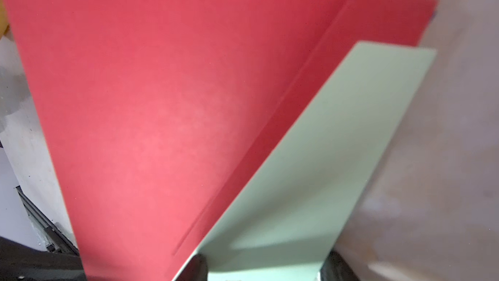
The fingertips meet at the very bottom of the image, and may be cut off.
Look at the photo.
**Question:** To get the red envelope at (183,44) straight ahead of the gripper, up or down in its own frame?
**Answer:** up

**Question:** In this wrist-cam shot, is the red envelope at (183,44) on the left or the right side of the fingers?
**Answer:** left

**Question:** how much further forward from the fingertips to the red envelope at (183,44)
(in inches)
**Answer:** 0.3 inches

